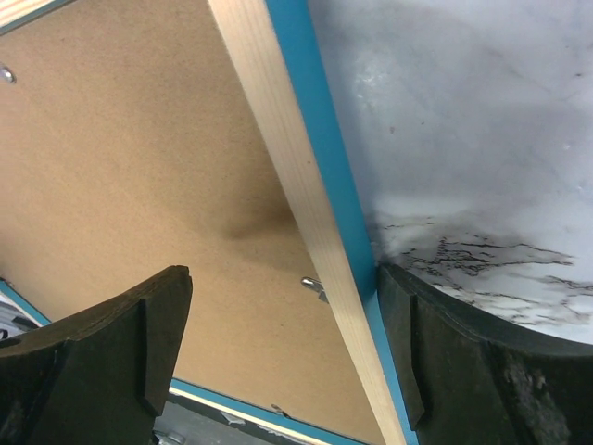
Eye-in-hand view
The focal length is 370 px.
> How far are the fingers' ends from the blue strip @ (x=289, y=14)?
4 inches
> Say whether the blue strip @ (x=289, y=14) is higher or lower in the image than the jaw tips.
higher
